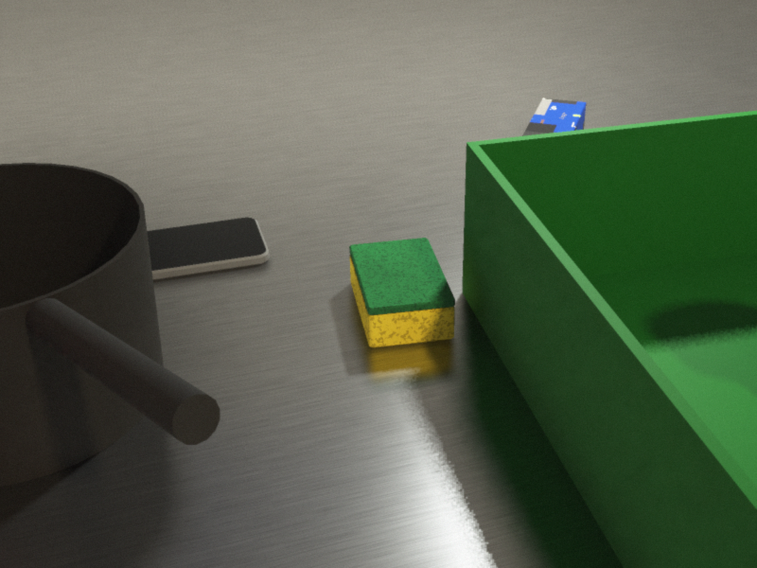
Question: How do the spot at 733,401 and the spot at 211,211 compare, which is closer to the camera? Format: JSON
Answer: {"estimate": "spot at 733,401"}

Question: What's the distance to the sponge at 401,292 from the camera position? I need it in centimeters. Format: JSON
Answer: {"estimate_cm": 69}

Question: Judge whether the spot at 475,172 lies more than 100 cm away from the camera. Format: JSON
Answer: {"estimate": false}

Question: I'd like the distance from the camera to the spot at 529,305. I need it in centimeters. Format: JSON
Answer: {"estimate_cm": 60}

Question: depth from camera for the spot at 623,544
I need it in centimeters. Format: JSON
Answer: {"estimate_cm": 51}

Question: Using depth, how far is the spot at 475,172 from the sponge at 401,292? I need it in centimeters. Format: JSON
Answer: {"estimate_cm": 10}

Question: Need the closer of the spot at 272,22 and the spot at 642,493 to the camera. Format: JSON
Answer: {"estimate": "spot at 642,493"}

